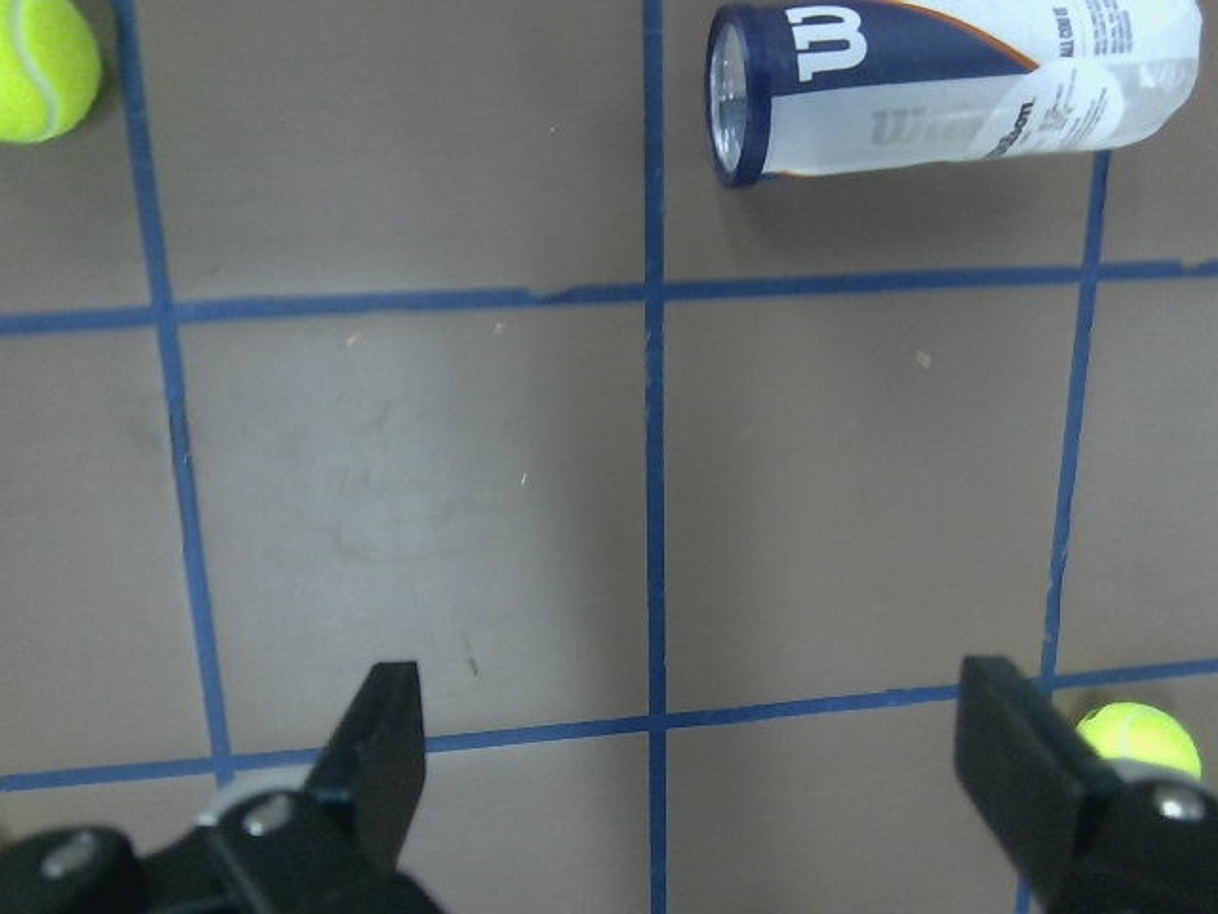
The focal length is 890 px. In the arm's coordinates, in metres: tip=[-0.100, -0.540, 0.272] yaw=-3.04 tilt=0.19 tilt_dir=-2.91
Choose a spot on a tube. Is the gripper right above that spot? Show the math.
Tube: pixel (950, 86)
Going straight down, the gripper lands at: (545, 424)
Offset right in the picture ≈ 0.167 m
Offset up in the picture ≈ 0.150 m
Picture right, in the arm's axes = (cos(yaw), sin(yaw)) = (cos(-3.04), sin(-3.04)) = (-0.995, -0.101)
Picture up, in the arm's axes = (-sin(yaw), cos(yaw)) = (0.101, -0.995)
Move = offset right × picture right + offset up × picture up = 0.167 × (-0.995, -0.101) + 0.150 × (0.101, -0.995) = (-0.151, -0.166) m
New position = tip + move = (-0.100, -0.540) + (-0.151, -0.166) = (-0.251, -0.706) m
Distance to move = √((-0.151)² + (-0.166)²) = 0.224 m
Lined up (within 0.02 m)? 0.224 ≥ 0.02, so no
